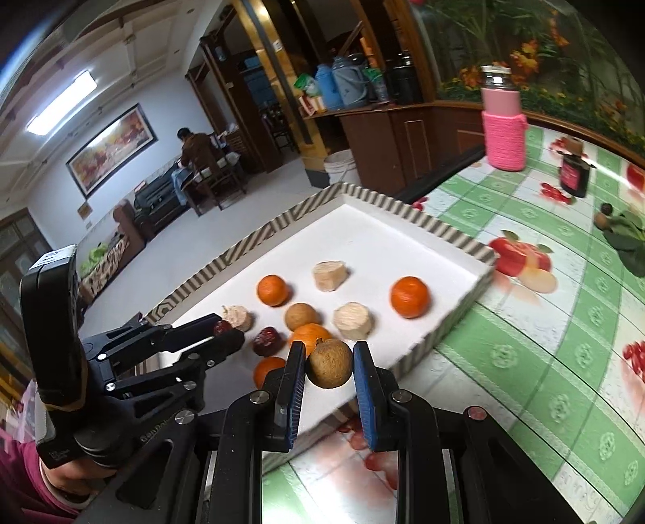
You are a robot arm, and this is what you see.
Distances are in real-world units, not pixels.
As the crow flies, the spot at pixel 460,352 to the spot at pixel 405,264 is 10 centimetres.
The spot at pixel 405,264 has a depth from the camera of 23 centimetres.
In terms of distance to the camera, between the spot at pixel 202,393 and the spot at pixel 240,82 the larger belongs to the spot at pixel 240,82.
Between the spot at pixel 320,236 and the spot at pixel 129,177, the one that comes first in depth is the spot at pixel 320,236.
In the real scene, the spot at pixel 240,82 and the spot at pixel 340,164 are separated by 248 centimetres, point to point.
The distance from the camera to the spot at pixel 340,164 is 168 centimetres.
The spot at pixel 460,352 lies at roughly 17 centimetres from the camera.
